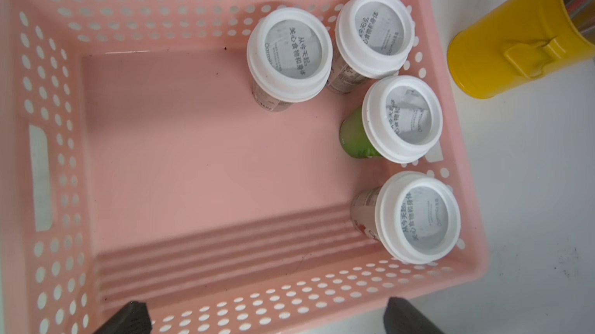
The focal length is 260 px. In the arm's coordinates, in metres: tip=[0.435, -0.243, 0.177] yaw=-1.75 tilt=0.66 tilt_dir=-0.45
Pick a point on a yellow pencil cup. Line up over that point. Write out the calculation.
Yellow pencil cup: pixel (529, 35)
Going straight down, the gripper lands at: (234, 248)
Gap right in the image ≈ 0.280 m
Gap up in the image ≈ 0.195 m
Image right, in the arm's axes = (cos(yaw), sin(yaw)) = (cos(-1.75), sin(-1.75)) = (-0.178, -0.984)
Image up, in the arm's axes = (-sin(yaw), cos(yaw)) = (0.984, -0.178)
Move = gap right × image right + gap up × image up = 0.280 × (-0.178, -0.984) + 0.195 × (0.984, -0.178) = (0.142, -0.310) m
Target = tip + move = (0.435, -0.243) + (0.142, -0.310) = (0.577, -0.553) m
Length of the move = √(0.142² + (-0.310)²) = 0.341 m
Lined up before moving (within 0.02 m)? 0.341 ≥ 0.02, so no
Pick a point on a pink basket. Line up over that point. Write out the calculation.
Pink basket: pixel (33, 56)
Going straight down, the gripper lands at: (234, 248)
Gap right in the image ≈ -0.150 m
Gap up in the image ≈ 0.136 m
Image right, in the arm's axes = (cos(yaw), sin(yaw)) = (cos(-1.75), sin(-1.75)) = (-0.178, -0.984)
Image up, in the arm's axes = (-sin(yaw), cos(yaw)) = (0.984, -0.178)
Move = gap right × image right + gap up × image up = -0.150 × (-0.178, -0.984) + 0.136 × (0.984, -0.178) = (0.161, 0.123) m
Target = tip + move = (0.435, -0.243) + (0.161, 0.123) = (0.596, -0.120) m
Length of the move = √(0.161² + 0.123²) = 0.203 m
Lined up before moving (within 0.02 m)? 0.203 ≥ 0.02, so no
